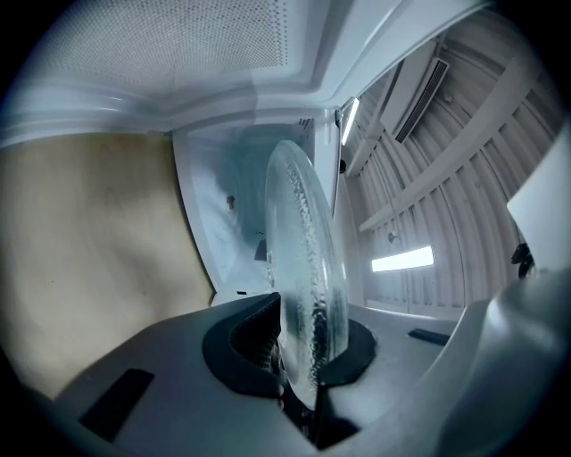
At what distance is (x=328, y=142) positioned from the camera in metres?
0.155

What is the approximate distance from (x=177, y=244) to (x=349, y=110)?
4.376 meters

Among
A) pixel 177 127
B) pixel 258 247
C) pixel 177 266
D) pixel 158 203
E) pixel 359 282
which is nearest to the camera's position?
pixel 177 127

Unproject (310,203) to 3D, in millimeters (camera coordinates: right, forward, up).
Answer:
(17, 83, 16)

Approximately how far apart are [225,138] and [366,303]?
370.8 centimetres

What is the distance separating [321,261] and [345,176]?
444.9 cm

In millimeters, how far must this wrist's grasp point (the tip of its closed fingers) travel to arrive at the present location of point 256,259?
241

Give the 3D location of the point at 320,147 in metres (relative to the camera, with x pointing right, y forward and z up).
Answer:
(0.050, 0.160, 0.108)

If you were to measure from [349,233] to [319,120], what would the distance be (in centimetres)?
346.2

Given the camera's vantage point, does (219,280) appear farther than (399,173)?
No

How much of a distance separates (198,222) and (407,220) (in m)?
2.989

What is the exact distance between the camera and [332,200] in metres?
0.189

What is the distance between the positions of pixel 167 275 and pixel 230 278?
5.19 inches

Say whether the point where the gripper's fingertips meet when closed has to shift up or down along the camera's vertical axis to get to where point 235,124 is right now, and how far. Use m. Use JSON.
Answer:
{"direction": "up", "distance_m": 0.195}

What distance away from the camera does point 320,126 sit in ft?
0.482

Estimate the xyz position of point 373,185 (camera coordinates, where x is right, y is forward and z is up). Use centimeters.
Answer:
(230.1, 297.8, 111.8)

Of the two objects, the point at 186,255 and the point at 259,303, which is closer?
the point at 259,303

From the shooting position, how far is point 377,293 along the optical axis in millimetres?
2659

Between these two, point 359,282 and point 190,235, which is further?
point 359,282

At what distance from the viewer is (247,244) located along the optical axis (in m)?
0.396

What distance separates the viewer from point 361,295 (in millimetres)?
2694

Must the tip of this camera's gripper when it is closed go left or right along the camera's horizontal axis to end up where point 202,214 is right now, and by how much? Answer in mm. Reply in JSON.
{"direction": "left", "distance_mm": 146}

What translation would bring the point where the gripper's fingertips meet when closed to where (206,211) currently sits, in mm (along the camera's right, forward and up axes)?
(-148, 117, 85)

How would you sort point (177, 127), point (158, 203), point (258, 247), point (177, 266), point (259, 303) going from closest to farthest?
1. point (259, 303)
2. point (177, 127)
3. point (158, 203)
4. point (177, 266)
5. point (258, 247)

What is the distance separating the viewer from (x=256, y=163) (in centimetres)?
41.2

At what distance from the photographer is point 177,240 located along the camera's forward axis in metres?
0.201

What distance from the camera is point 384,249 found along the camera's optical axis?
257.7 centimetres
